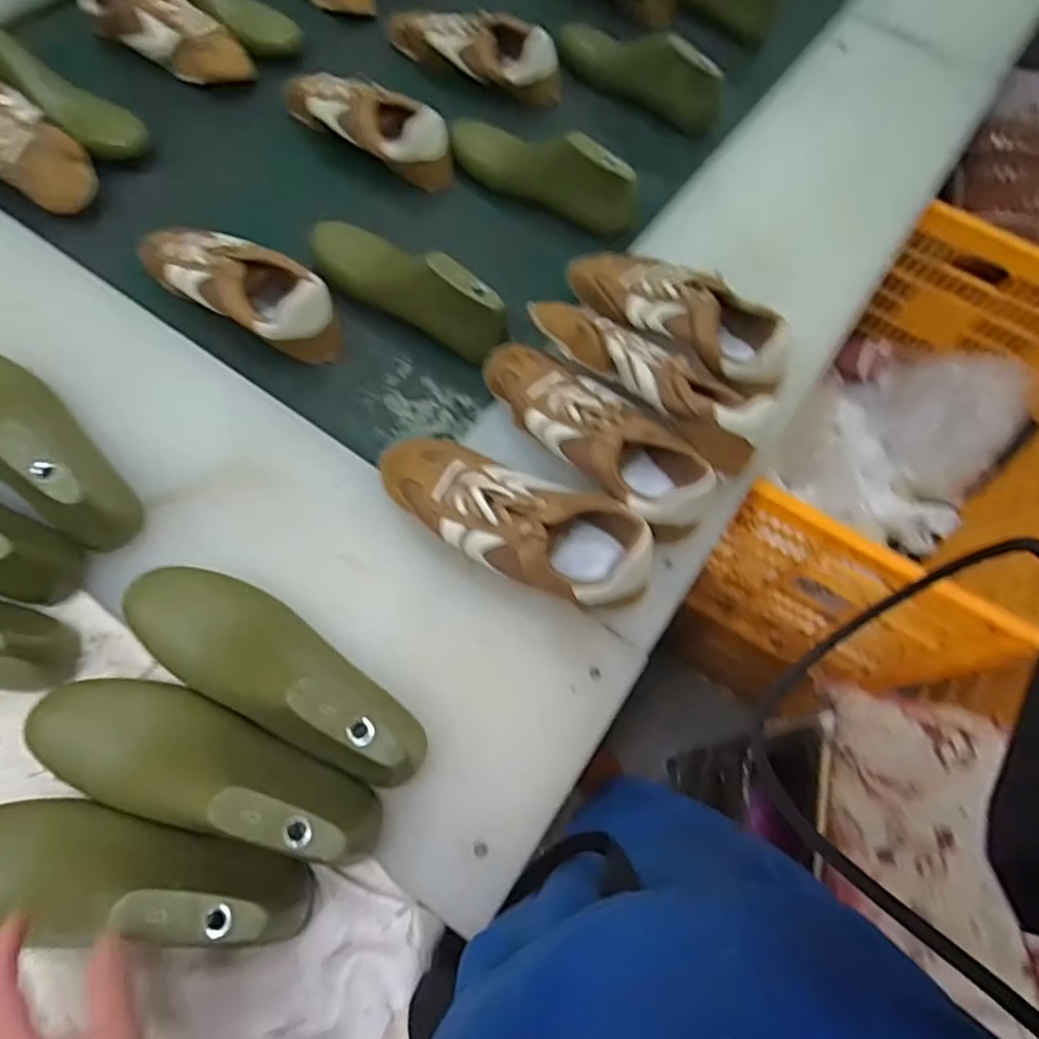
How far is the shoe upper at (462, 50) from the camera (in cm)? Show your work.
Endpoints: (389, 17), (561, 81)
True size ~ 24.6 cm
Size in pixels = sqrt((561 - 389)**2 + (81 - 17)**2) = 184 px
Focal length ~ 640 px
Distance = focal length * true size / size in pixels = 640 * 24.6 / 184 = 85.6 cm
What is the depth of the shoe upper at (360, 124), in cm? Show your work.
Endpoints: (287, 83), (453, 176)
True size ~ 23.5 cm
Size in pixels = sqrt((453 - 287)**2 + (176 - 83)**2) = 190 px
Distance = focal length * true size / size in pixels = 640 * 23.5 / 190 = 79.2 cm
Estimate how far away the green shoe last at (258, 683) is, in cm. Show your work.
Endpoints: (131, 584), (424, 760)
True size ~ 24.3 cm
Size in pixels = sqrt((424 - 131)**2 + (760 - 584)**2) = 342 px
Distance = focal length * true size / size in pixels = 640 * 24.3 / 342 = 45.5 cm
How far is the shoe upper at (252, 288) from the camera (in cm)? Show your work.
Endpoints: (143, 237), (340, 345)
True size ~ 23.2 cm
Size in pixels = sqrt((340 - 143)**2 + (345 - 237)**2) = 225 px
Distance = focal length * true size / size in pixels = 640 * 23.2 / 225 = 66.0 cm
